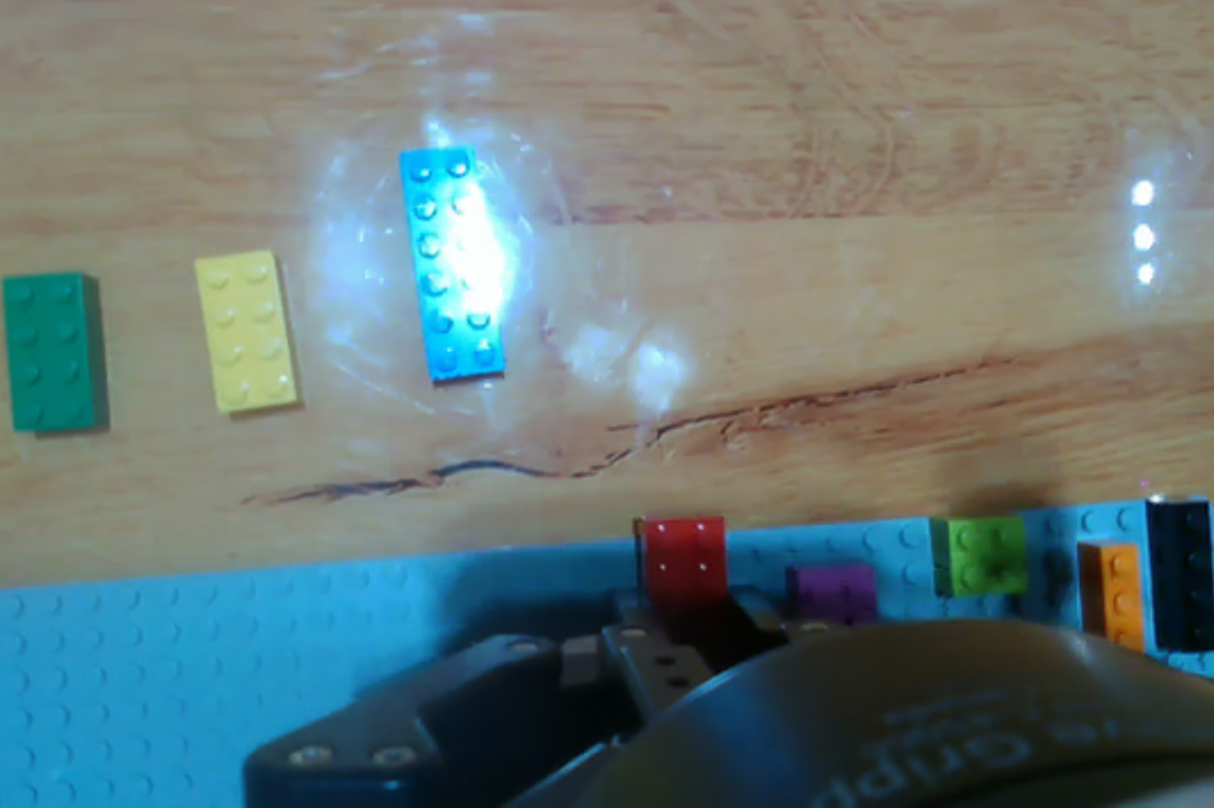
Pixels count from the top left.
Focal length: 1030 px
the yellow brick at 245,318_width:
1.6 cm
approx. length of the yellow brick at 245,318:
3.2 cm
